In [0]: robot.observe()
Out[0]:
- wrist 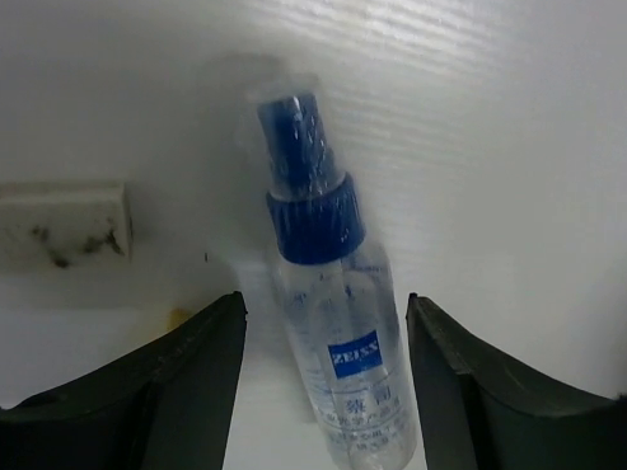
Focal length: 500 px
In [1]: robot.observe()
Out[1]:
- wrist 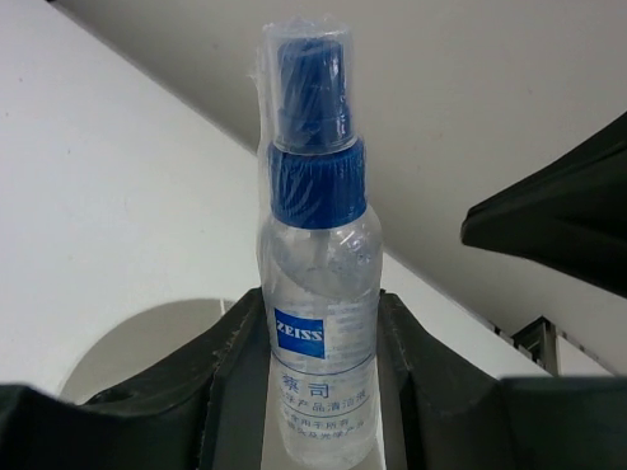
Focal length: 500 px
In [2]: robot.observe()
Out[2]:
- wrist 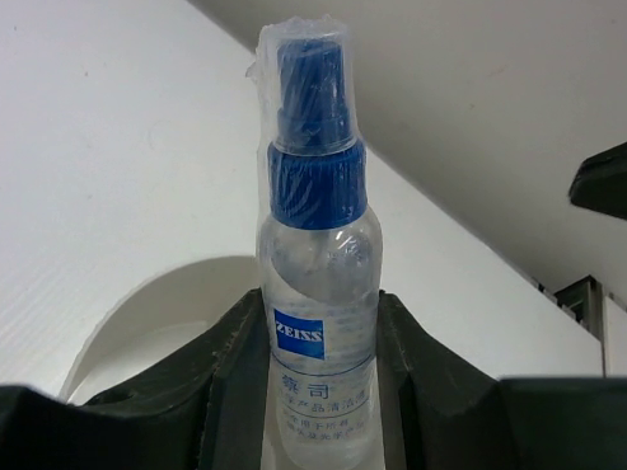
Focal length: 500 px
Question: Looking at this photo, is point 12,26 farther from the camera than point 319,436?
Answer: Yep.

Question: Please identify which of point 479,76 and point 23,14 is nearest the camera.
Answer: I'd say point 23,14.

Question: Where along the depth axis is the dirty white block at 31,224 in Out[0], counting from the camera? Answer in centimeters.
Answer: I'd say 12.0 centimetres.

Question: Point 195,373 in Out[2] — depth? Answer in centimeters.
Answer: Point 195,373 in Out[2] sits about 8.9 centimetres away.

